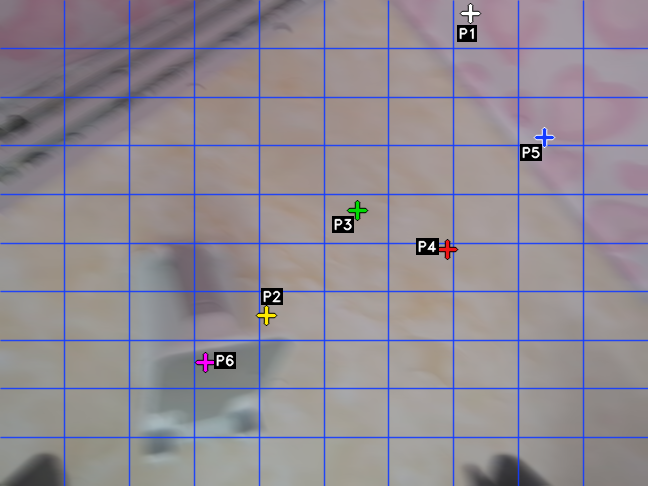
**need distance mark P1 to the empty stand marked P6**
About 41.0 centimetres

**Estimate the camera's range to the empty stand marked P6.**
About 18.6 centimetres

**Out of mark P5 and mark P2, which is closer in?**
Mark P2

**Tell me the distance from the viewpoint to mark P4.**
About 38.4 centimetres

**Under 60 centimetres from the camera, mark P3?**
Yep

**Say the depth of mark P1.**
About 44.0 centimetres

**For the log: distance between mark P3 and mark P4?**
About 8.8 centimetres

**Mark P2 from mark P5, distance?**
About 34.8 centimetres

